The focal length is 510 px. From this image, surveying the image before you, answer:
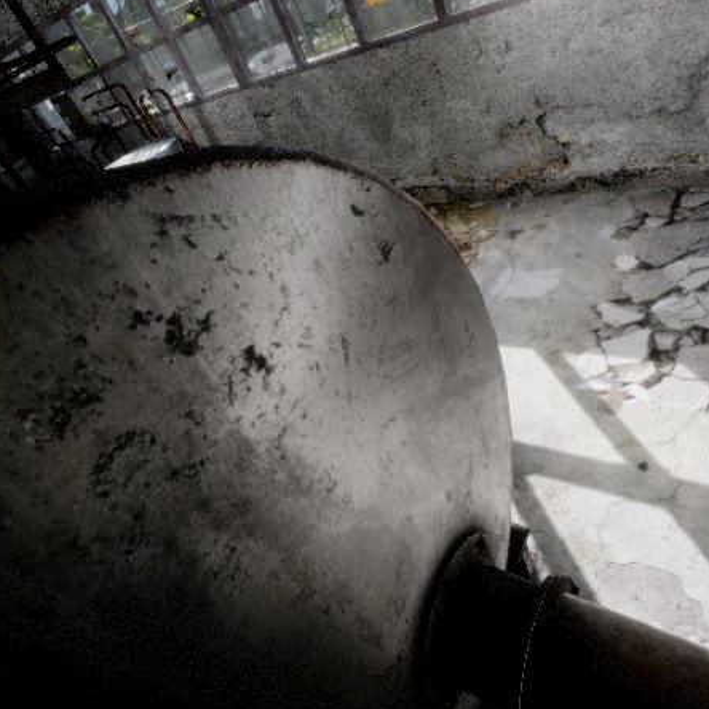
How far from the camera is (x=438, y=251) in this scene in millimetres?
2290

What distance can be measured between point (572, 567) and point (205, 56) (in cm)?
5434

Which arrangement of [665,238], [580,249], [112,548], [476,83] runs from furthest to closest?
[476,83] → [580,249] → [665,238] → [112,548]

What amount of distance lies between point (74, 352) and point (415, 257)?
4.67 ft

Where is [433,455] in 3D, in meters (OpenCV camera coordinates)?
(0.37, 0.47, 2.47)

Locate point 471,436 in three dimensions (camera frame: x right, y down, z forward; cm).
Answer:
(62, 43, 279)

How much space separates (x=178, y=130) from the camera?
10.5m

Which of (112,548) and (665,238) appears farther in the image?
(665,238)

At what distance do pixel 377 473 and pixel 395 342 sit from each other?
0.53 metres

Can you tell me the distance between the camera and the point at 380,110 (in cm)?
773

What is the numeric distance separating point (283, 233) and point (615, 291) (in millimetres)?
4998

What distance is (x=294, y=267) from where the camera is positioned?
5.20ft

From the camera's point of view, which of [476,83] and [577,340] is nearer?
[577,340]

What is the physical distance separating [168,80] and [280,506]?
2435 inches

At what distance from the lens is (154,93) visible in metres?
9.67

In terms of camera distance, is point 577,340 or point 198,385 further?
point 577,340

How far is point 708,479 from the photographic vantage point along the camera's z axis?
3849 millimetres

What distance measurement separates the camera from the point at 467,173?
25.6ft

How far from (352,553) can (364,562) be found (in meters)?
0.11

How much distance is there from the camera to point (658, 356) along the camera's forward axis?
4725 mm

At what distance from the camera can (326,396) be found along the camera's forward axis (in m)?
1.79

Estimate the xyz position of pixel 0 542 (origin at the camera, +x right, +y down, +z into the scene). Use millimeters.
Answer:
(-704, 369, 1037)

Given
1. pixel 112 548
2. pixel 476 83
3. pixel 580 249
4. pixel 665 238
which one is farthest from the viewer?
pixel 476 83
